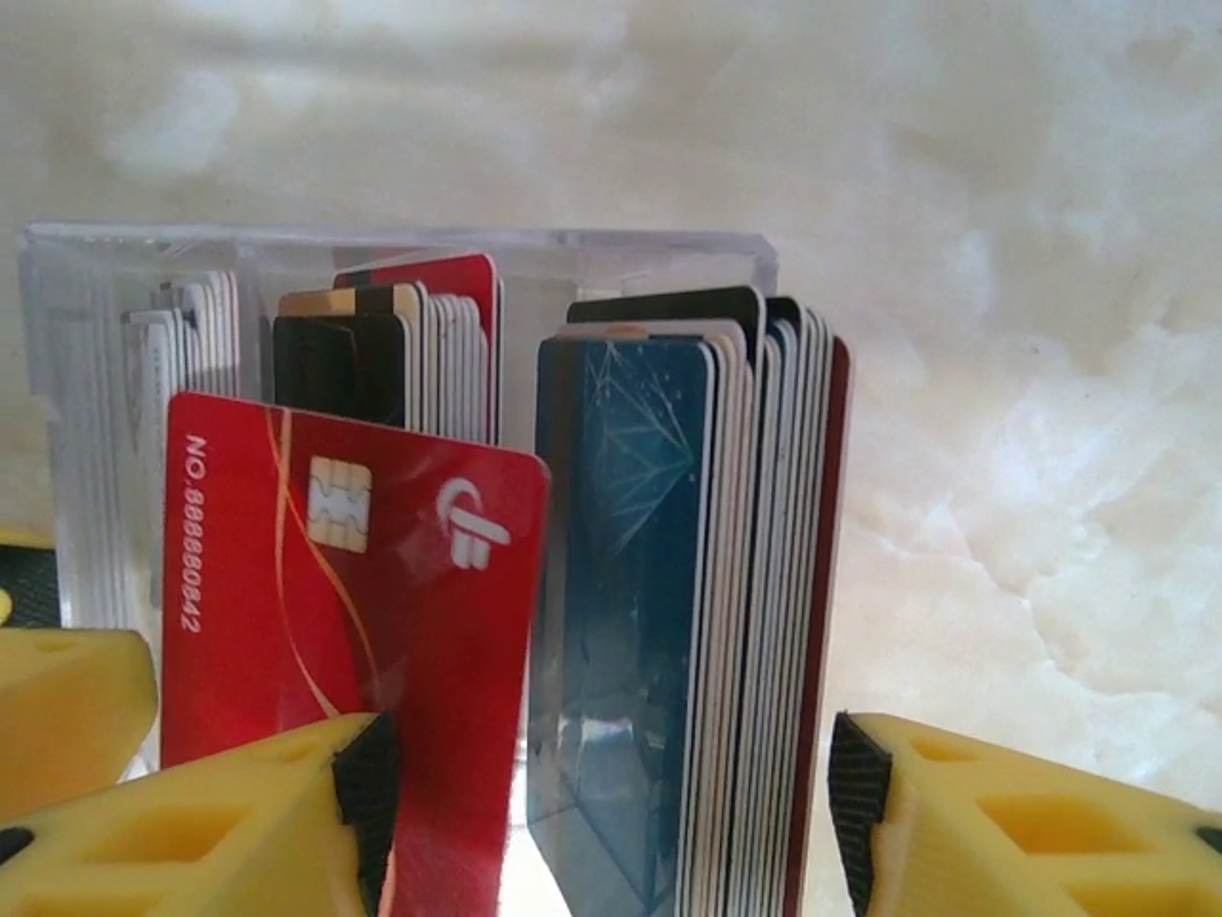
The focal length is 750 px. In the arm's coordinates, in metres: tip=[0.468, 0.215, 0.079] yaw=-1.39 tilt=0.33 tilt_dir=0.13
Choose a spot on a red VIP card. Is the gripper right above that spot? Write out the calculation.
Red VIP card: at (354, 562)
Going straight down, the gripper lands at: (616, 750)
Error right in the image ~ -0.031 m
Error up in the image ~ 0.023 m
Image right, in the arm's axes = (cos(yaw), sin(yaw)) = (cos(-1.39), sin(-1.39)) = (0.180, -0.984)
Image up, in the arm's axes = (-sin(yaw), cos(yaw)) = (0.984, 0.180)
Move = error right * image right + error up * image up = -0.031 * (0.180, -0.984) + 0.023 * (0.984, 0.180) = (0.017, 0.035) m
Goal = tip + move = (0.468, 0.215) + (0.017, 0.035) = (0.485, 0.250) m
Distance to move = sqrt(0.017**2 + 0.035**2) = 0.039 m
Lined up (within 0.02 m)? 0.039 >= 0.02, so no
